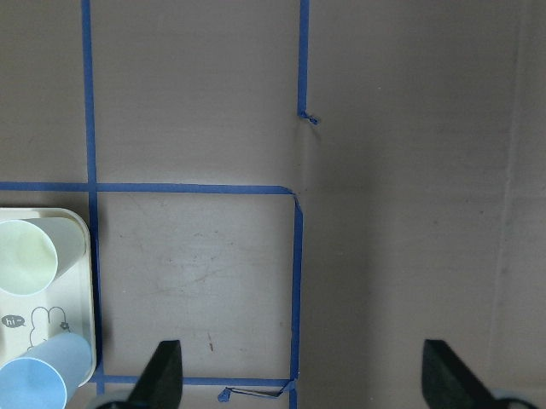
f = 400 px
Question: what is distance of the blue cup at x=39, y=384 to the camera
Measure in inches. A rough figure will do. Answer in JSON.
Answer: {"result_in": 18}

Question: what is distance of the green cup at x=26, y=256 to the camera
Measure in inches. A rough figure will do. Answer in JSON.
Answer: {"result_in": 18}

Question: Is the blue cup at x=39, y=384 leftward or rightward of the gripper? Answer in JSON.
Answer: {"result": "left"}

